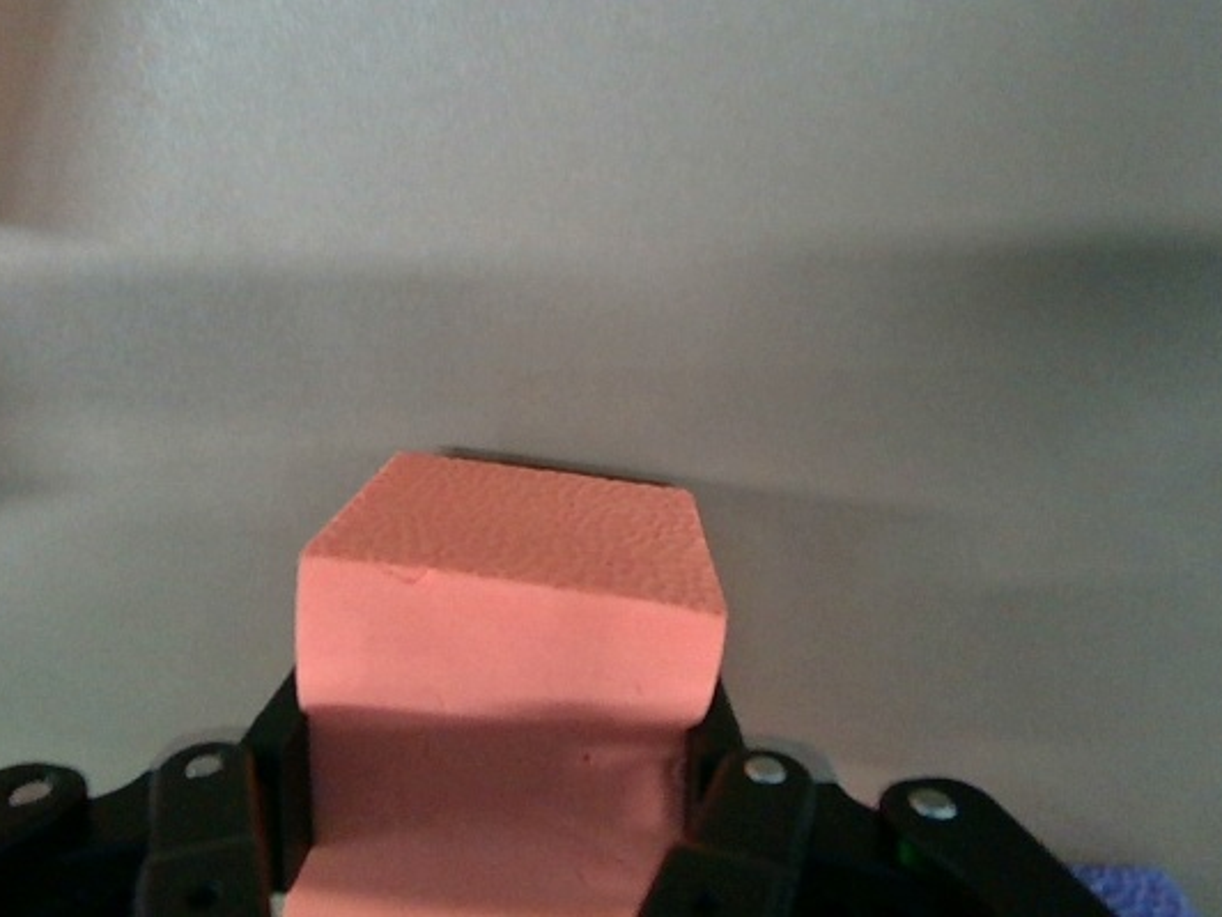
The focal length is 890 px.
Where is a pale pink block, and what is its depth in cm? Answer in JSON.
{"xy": [508, 628], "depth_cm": 12.0}
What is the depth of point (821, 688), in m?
0.20
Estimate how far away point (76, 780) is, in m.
0.11
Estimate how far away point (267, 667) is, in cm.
20.8
